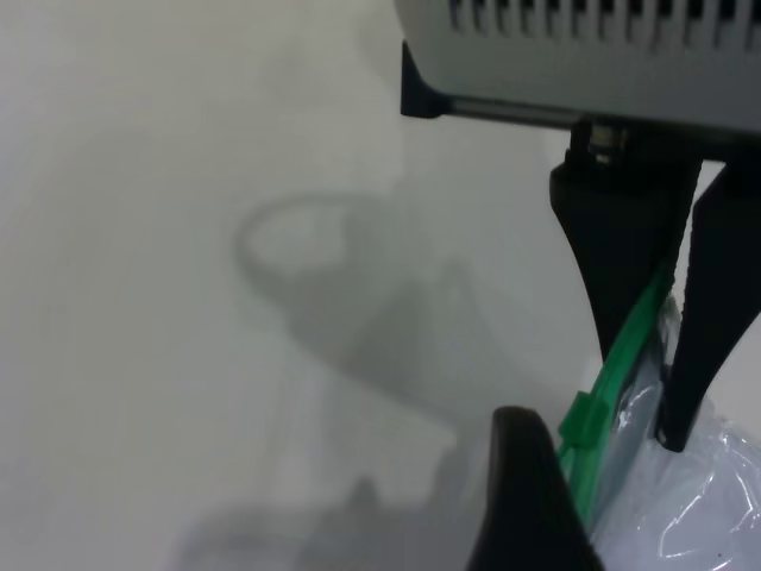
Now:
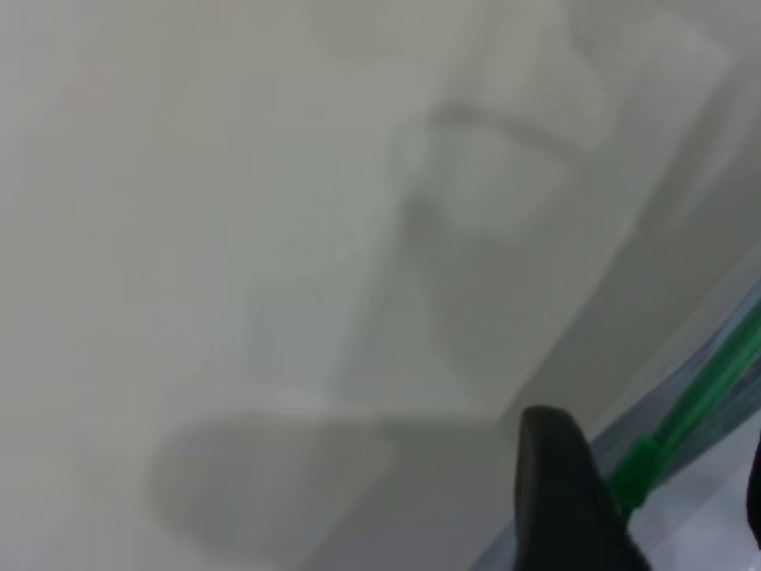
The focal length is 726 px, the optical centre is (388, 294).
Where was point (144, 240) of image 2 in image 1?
out of view
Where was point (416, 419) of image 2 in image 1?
out of view
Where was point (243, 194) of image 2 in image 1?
[14, 512]
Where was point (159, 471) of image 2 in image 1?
out of view
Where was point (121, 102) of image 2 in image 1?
out of view
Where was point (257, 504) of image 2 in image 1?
out of view
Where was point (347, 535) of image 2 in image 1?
out of view
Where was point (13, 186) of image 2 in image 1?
out of view
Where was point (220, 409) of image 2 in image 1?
out of view
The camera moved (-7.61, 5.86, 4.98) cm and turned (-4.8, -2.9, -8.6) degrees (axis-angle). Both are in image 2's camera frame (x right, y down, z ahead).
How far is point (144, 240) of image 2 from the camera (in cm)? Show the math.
In image 1: out of view, so can't triangulate
Estimated depth ≈ 19.0 cm
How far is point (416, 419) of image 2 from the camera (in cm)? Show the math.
In image 1: out of view, so can't triangulate
Estimated depth ≈ 18.7 cm
